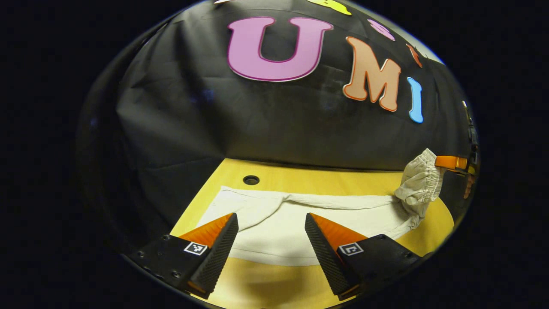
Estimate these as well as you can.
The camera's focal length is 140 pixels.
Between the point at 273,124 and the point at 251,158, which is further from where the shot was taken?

point at 251,158

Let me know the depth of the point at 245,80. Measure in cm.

34.8

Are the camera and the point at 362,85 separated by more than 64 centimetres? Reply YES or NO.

NO

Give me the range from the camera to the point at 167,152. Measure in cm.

40.6

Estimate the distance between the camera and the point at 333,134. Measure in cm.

44.6

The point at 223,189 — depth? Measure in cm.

37.6

